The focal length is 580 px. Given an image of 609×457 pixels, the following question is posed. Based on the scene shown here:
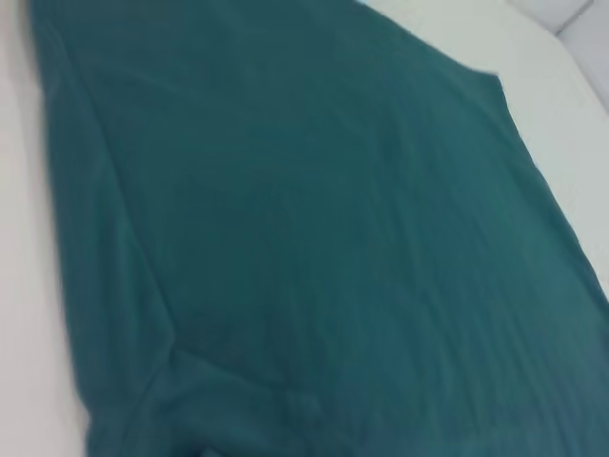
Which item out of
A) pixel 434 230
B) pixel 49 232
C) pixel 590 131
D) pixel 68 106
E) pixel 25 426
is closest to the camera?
pixel 25 426

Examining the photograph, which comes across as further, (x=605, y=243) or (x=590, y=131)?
(x=590, y=131)

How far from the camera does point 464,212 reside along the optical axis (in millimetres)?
486

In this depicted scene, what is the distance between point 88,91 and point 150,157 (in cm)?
4.8

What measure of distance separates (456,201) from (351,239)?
0.15 meters

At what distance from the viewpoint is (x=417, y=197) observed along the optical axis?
455mm

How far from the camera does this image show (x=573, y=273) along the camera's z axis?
537mm

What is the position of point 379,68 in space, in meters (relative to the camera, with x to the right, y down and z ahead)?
(0.076, -0.154, 0.545)

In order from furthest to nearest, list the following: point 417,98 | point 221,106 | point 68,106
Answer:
point 417,98
point 221,106
point 68,106

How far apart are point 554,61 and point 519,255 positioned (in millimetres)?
590

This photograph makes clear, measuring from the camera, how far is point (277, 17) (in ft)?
1.59

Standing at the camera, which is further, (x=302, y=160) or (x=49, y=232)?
(x=302, y=160)

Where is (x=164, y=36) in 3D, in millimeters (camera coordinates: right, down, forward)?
(-88, -128, 381)

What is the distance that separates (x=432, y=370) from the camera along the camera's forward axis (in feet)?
1.15

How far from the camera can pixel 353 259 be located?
36.7 cm

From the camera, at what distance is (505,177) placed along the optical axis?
574 mm

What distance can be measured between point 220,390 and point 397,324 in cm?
14.0

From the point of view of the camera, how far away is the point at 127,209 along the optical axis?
11.12 inches

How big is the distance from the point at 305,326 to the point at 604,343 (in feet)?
1.03

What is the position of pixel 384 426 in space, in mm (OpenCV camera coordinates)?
(45, 101, 303)

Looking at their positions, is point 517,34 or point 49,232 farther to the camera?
point 517,34

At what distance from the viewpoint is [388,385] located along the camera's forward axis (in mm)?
322

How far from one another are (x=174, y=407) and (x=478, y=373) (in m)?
0.22
